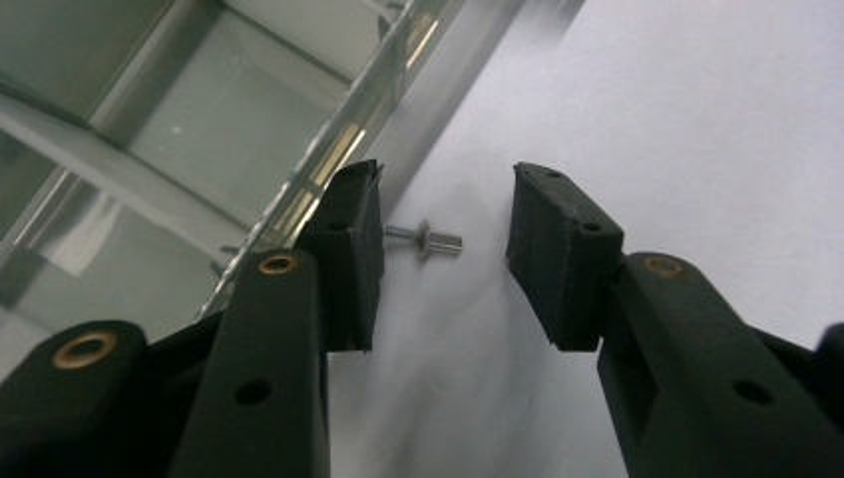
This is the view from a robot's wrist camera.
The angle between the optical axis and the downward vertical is 4 deg.
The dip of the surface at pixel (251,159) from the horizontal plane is 0 deg.
